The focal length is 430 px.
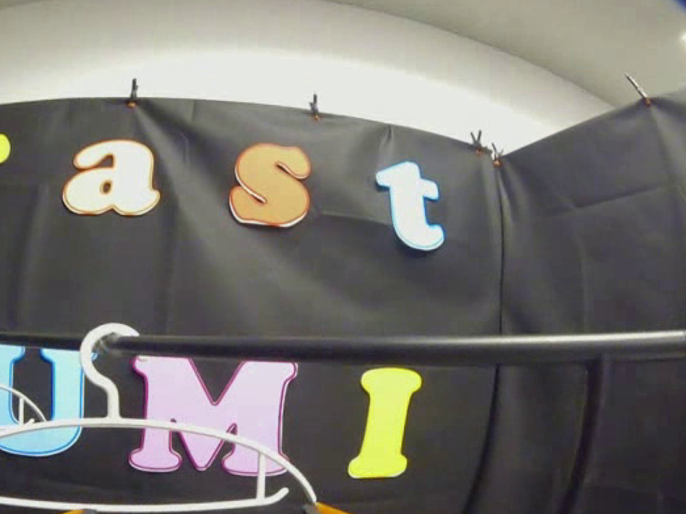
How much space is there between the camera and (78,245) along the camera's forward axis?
30.99 inches

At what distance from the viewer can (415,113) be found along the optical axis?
4.626 feet

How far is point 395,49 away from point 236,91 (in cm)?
97.8

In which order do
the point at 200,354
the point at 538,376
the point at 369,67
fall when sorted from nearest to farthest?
the point at 200,354, the point at 538,376, the point at 369,67

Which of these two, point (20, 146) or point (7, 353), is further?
point (20, 146)

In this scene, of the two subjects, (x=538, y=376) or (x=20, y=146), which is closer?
(x=20, y=146)

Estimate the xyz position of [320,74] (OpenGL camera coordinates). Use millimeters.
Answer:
(-28, 842, -1573)

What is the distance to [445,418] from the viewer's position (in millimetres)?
983

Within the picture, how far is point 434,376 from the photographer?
1.00 m

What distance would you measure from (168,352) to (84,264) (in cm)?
65.5

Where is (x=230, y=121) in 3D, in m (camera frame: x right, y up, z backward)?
(-0.272, 0.420, -1.050)

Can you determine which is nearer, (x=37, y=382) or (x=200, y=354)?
(x=200, y=354)

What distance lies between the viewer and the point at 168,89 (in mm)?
1229

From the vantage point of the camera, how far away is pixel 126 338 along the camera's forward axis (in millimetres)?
296

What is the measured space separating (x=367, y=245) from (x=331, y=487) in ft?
2.14

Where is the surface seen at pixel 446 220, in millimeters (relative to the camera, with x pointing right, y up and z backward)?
(302, 121, -1183)

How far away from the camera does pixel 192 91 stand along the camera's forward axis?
4.141 feet

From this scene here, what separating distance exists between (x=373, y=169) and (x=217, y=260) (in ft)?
1.74

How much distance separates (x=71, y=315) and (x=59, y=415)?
0.25m

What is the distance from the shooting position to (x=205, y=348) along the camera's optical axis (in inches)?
10.76

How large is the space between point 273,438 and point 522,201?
107.1 centimetres

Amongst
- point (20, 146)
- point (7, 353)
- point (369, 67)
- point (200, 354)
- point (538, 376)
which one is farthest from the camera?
point (369, 67)

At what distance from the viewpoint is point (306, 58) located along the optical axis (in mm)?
1586
